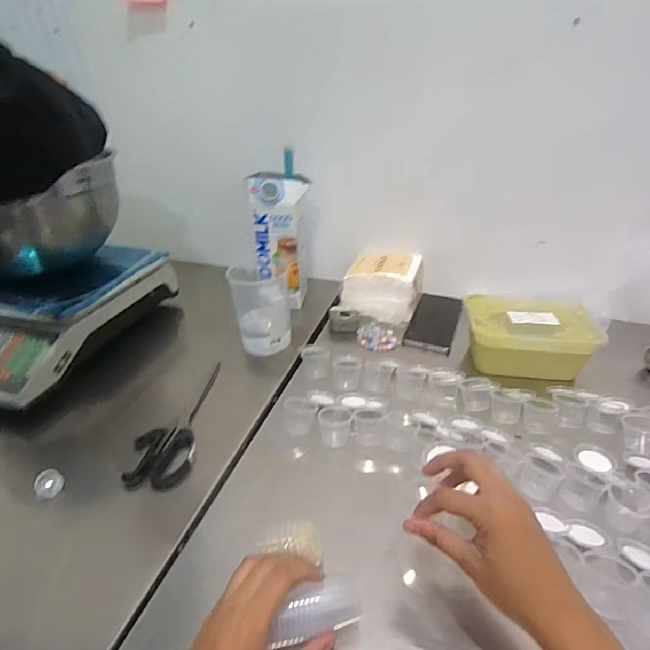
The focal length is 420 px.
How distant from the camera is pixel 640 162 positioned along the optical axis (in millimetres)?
608

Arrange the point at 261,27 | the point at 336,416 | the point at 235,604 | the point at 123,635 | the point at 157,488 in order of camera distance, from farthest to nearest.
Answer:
the point at 261,27
the point at 336,416
the point at 157,488
the point at 123,635
the point at 235,604

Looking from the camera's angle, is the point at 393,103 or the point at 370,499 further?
the point at 393,103

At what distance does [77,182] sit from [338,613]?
0.60 meters

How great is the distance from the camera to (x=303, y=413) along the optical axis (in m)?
0.52

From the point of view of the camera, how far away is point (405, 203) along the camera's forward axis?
2.612 ft

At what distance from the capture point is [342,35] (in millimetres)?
677

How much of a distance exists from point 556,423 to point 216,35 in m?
0.80

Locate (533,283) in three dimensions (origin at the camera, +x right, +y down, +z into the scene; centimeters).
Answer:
(36.8, -7.4, 71.9)

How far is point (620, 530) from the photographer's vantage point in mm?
395

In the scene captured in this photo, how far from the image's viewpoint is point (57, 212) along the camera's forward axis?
2.016 feet

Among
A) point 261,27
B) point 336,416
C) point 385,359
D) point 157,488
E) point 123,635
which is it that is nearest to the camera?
point 123,635

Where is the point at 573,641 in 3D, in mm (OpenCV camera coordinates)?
(147, 186, 253)

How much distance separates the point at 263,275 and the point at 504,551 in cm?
53.7

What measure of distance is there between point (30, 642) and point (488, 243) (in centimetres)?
76.7

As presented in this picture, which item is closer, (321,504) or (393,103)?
(321,504)

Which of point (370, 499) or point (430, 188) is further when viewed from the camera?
point (430, 188)

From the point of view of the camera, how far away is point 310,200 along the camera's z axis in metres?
0.84

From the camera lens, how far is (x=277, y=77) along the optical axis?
0.73 metres

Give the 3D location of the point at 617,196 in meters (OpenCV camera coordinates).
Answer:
(0.471, -0.208, 0.641)

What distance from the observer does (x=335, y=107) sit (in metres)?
0.75

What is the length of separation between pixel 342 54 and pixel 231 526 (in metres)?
0.72

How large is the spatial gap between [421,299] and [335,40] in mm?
469
